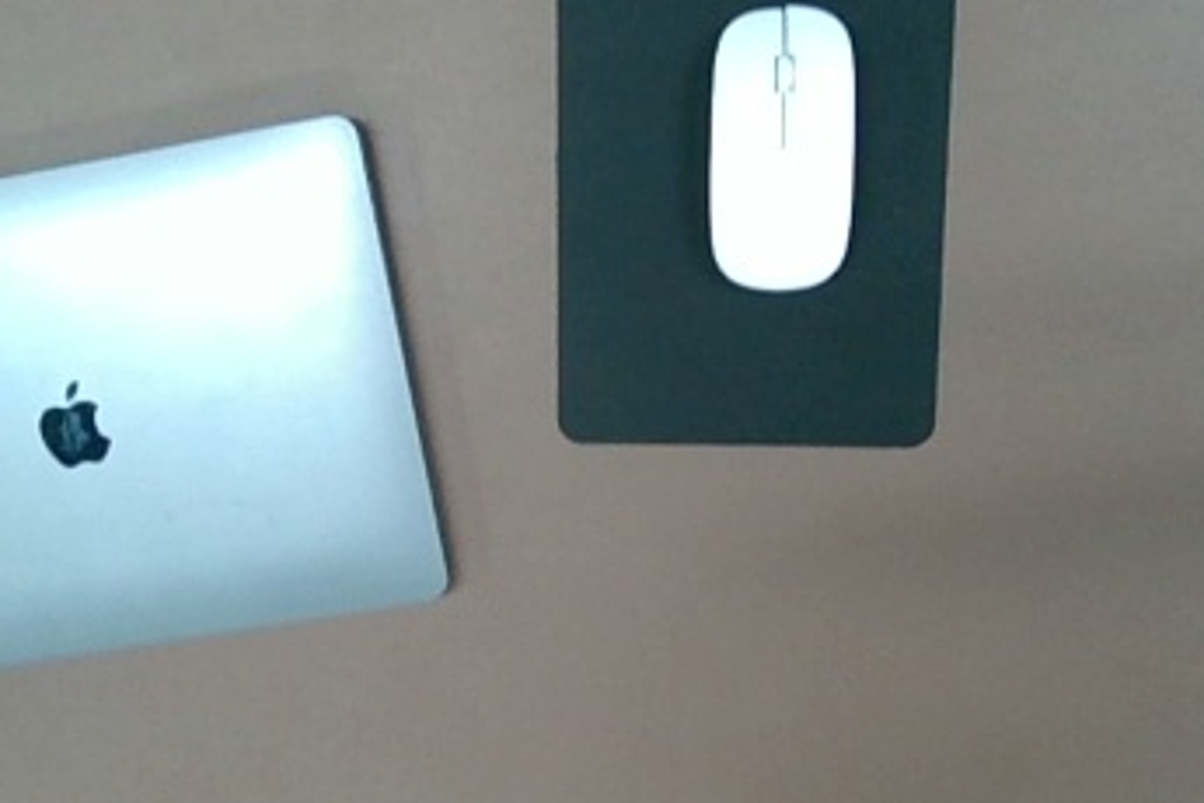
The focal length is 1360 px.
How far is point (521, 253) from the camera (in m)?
0.583
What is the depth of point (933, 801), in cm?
62.7
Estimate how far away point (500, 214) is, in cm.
58.0
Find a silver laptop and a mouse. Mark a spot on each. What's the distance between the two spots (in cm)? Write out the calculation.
Silver laptop: pixel (92, 406), depth ≈ 59.4 cm
Mouse: pixel (779, 120), depth ≈ 54.7 cm
Difference across the image ≈ 31.8 cm
Depth difference = 59.4 - 54.7 = 4.7 cm
Distance = sqrt(difference across the image^2 + depth difference^2) = sqrt(31.8^2 + 4.7^2) = 32.1 cm
